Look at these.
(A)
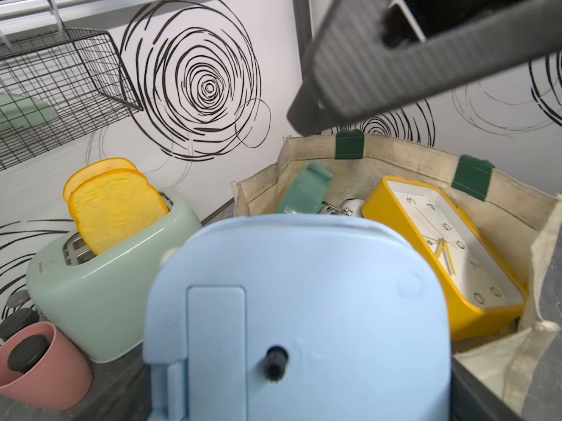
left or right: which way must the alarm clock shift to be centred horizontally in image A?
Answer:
Left
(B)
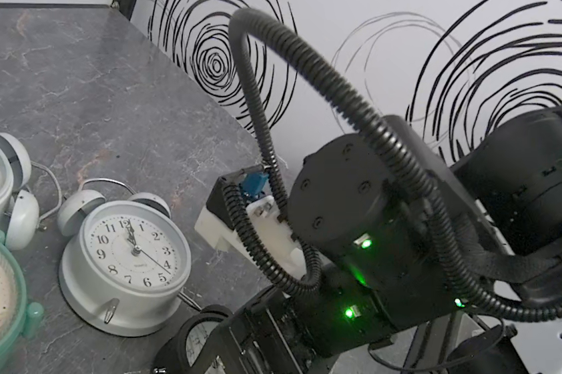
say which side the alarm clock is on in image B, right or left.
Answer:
Left
